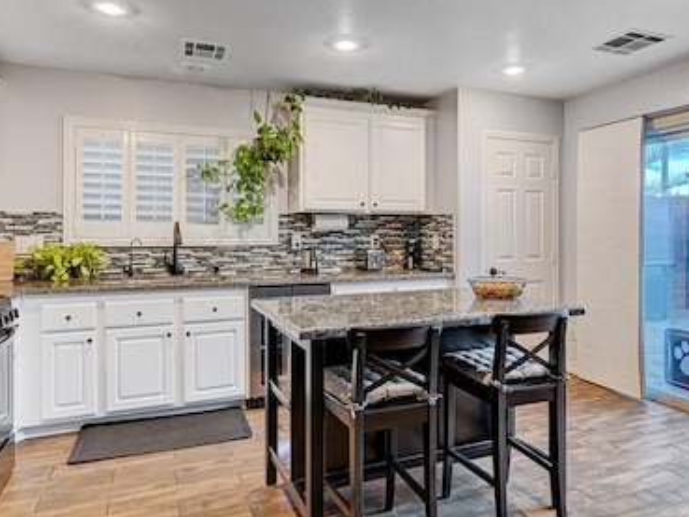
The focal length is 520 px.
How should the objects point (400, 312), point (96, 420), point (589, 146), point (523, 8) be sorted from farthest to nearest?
point (589, 146), point (96, 420), point (523, 8), point (400, 312)

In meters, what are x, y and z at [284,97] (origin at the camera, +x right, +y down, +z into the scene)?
(-0.50, -1.37, 4.35)

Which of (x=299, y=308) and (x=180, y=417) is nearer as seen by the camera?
(x=299, y=308)

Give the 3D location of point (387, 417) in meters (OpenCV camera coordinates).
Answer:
(0.16, 0.59, 2.01)

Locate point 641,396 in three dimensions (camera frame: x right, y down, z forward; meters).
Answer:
(2.26, 1.04, 4.00)

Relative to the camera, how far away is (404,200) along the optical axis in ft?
14.8

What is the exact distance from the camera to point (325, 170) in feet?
13.9

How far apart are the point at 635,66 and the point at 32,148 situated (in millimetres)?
4399

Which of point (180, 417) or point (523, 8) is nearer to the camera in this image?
point (523, 8)

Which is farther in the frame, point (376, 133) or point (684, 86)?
point (376, 133)

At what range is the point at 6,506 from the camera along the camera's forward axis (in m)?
2.56

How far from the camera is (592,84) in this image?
13.6ft

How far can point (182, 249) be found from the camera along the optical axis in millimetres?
4223

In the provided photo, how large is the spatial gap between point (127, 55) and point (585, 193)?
373 centimetres

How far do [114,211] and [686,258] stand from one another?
4.31 meters

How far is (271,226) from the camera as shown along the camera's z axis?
446 cm

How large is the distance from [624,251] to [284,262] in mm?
2758

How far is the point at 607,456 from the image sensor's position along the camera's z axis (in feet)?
9.94

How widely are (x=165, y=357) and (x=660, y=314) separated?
3.69 meters

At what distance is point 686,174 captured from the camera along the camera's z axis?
12.5 ft

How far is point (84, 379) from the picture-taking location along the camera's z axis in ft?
11.2

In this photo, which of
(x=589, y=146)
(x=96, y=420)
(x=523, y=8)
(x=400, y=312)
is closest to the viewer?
(x=400, y=312)

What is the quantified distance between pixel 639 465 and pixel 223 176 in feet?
11.3
